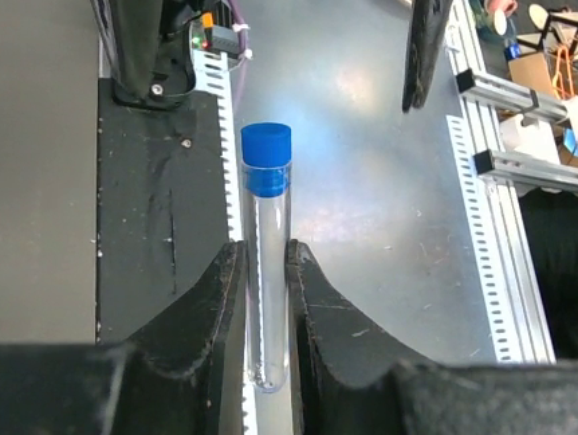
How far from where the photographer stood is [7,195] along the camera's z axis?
0.366m

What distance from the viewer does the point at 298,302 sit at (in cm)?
10.1

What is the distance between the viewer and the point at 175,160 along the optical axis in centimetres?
45.3

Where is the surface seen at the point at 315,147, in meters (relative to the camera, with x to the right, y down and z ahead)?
(0.028, -0.076, 0.563)

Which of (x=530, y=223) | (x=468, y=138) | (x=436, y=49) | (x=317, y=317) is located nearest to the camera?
(x=317, y=317)

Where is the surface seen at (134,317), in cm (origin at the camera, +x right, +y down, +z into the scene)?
(-11.8, 7.6, 39.8)

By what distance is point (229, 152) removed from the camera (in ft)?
1.618

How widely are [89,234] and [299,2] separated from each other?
385 millimetres

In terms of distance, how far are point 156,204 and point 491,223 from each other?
0.471 m

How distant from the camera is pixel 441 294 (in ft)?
2.018

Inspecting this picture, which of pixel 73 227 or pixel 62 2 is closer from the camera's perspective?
pixel 73 227

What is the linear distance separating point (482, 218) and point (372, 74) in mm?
238

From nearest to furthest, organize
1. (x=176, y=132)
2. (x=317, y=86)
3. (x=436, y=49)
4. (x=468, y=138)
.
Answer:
1. (x=436, y=49)
2. (x=176, y=132)
3. (x=317, y=86)
4. (x=468, y=138)

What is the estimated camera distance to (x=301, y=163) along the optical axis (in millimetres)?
545

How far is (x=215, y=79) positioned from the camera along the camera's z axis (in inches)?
19.91

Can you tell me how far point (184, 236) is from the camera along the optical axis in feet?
1.444

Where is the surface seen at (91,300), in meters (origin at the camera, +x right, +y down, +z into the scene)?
(-0.146, 0.061, 0.384)

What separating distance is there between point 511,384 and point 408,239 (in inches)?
23.11

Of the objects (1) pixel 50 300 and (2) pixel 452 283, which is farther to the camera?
(2) pixel 452 283

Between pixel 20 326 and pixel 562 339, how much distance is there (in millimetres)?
823

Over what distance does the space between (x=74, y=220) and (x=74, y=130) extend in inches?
2.93

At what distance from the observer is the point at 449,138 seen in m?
0.713

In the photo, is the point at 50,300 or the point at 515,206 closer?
the point at 50,300
